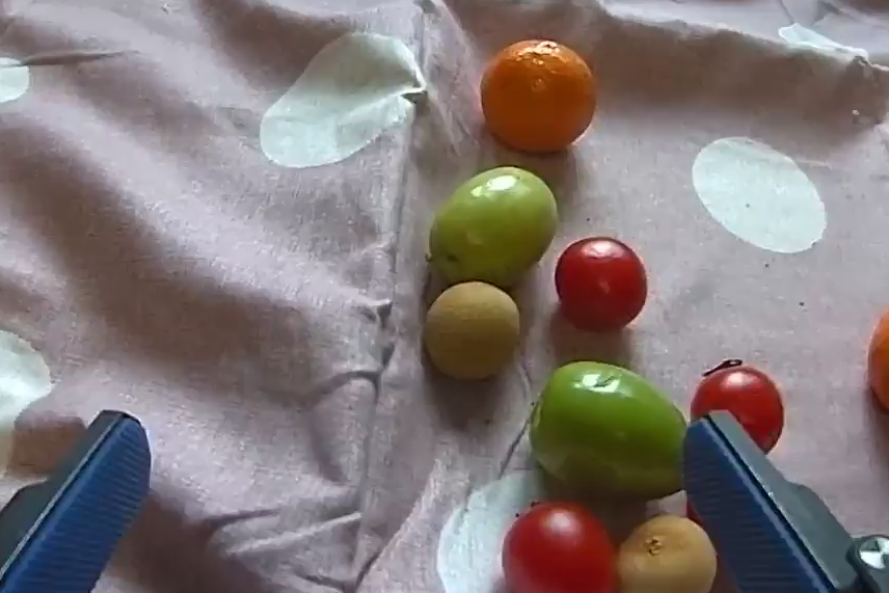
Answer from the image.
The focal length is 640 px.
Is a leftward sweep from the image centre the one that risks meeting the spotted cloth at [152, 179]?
yes

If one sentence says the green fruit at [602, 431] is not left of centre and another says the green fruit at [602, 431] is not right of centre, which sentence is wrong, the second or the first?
the second

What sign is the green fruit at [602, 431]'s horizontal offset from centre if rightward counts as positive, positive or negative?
positive

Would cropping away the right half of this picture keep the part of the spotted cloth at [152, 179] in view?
yes

